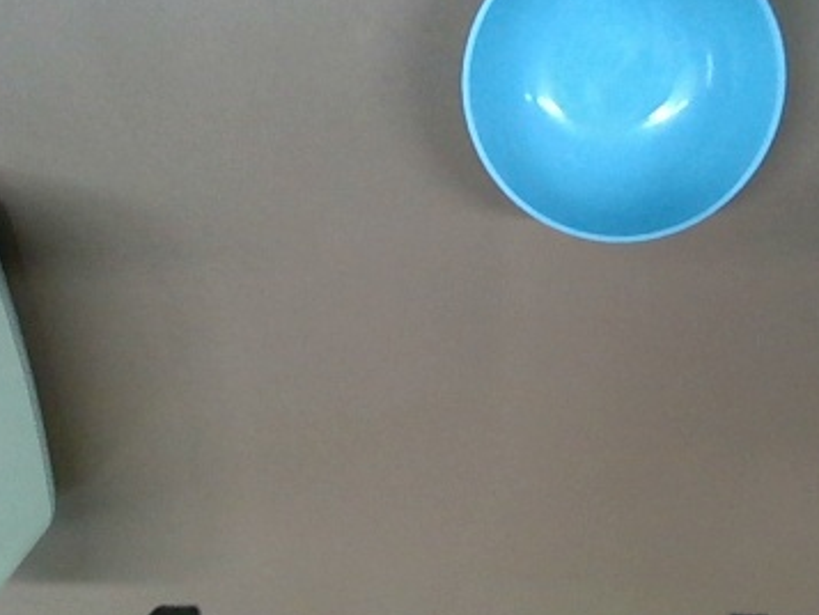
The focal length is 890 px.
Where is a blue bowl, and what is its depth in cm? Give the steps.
Location: (622, 63)
Edge pixels: (464, 79), (785, 79)
Apparent span = 785 - 464 = 321 px
True span ~ 13.5 cm
Depth = focal length * true span / apparent span = 890 * 13.5 / 321 = 37.4 cm
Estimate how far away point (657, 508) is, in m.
0.54
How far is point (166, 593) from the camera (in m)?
0.59
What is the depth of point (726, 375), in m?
0.49
